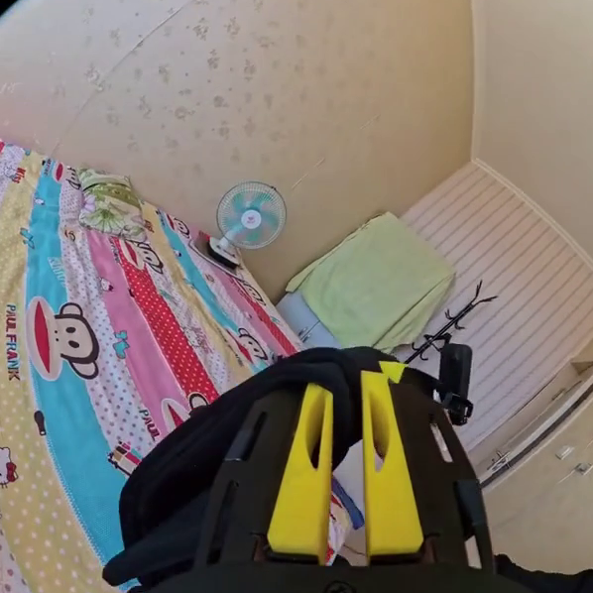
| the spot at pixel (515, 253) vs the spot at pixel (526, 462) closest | The spot at pixel (526, 462) |
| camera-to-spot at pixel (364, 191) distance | 6.8 ft |
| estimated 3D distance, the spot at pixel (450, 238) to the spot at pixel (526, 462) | 6.4 ft |
